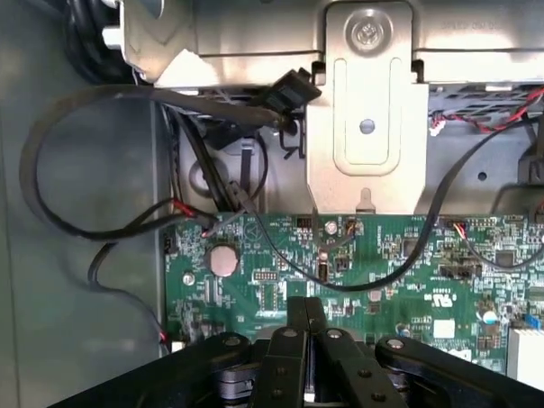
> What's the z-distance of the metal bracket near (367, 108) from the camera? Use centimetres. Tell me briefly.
14.3 cm, roughly.
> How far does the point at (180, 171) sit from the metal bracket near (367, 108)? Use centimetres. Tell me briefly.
I'd say 15.2 cm.
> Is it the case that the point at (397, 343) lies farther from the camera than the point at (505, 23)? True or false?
false
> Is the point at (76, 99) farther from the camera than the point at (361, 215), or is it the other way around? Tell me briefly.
The point at (361, 215) is farther.
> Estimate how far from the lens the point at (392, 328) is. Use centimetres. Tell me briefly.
I'd say 23.2 cm.
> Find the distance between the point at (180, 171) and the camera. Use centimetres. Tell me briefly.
Its depth is about 25.3 cm.
